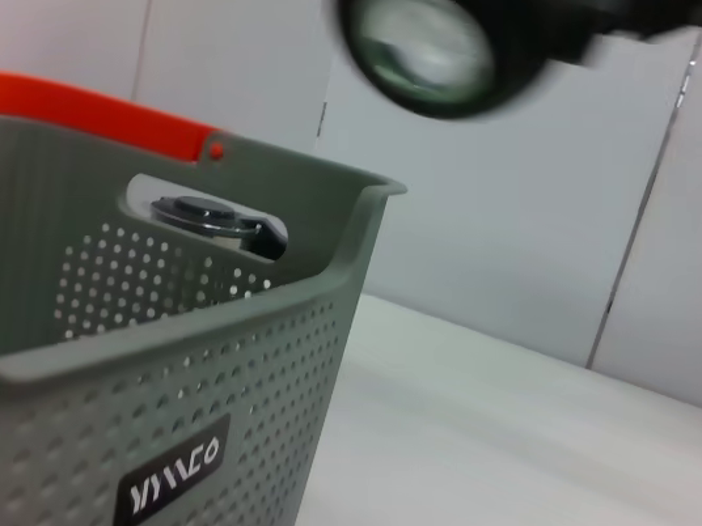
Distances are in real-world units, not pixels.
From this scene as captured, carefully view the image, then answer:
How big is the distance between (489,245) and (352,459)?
0.445 m

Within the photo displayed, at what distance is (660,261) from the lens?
2.742 ft

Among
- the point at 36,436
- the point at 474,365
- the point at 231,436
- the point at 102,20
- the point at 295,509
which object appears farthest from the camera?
the point at 474,365

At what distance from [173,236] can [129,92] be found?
216 millimetres

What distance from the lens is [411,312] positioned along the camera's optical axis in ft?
2.964

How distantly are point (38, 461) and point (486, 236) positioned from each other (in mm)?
751

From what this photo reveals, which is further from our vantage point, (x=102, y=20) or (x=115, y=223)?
(x=102, y=20)

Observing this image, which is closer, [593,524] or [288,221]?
[288,221]

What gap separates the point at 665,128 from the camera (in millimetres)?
821

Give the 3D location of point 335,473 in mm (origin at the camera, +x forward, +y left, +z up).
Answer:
(493, 9, -131)

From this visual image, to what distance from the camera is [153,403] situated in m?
0.229

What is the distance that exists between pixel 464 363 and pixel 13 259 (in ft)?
1.445

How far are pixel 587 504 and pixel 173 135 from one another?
357mm

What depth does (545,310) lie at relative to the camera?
0.886 metres

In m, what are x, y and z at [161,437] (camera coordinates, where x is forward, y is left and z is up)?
(0.238, 0.057, -0.052)

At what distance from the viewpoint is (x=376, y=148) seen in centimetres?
94.8

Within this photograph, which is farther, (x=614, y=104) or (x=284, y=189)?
(x=614, y=104)

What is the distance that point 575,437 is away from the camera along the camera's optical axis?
0.649 meters

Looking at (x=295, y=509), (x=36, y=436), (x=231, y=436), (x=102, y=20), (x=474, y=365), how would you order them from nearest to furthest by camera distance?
(x=36, y=436) → (x=231, y=436) → (x=295, y=509) → (x=102, y=20) → (x=474, y=365)

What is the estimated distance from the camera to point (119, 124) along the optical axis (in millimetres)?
463

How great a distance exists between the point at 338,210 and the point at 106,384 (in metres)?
0.219

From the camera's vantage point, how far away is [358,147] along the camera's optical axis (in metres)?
0.957

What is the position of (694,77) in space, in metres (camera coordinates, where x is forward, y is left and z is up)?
(0.807, -0.341, 0.184)
